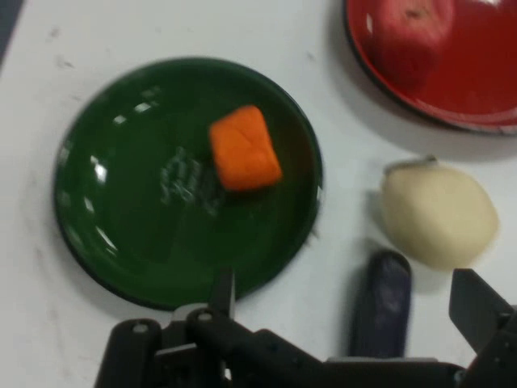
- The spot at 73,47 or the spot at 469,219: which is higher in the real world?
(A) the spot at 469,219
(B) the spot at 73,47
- (A)
